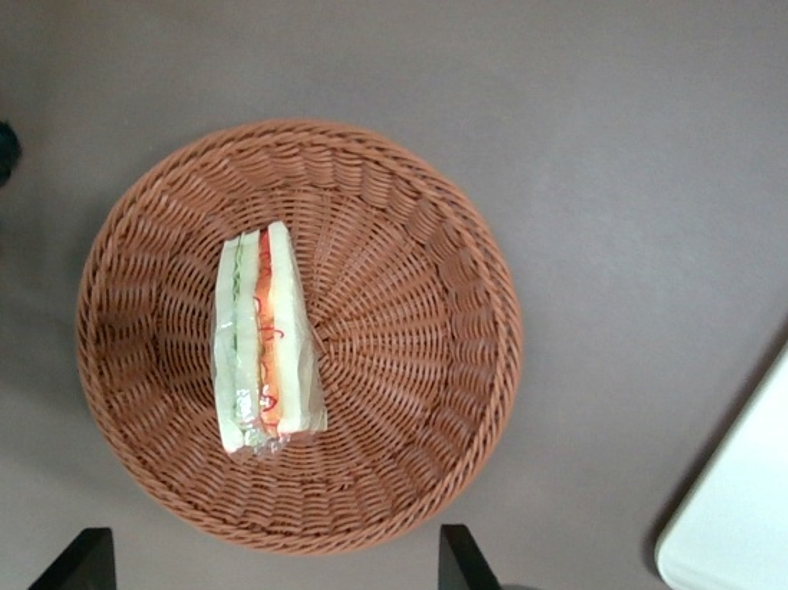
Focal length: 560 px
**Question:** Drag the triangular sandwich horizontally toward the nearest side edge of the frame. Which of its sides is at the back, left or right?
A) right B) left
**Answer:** A)

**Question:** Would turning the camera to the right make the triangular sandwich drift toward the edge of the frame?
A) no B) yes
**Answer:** B)

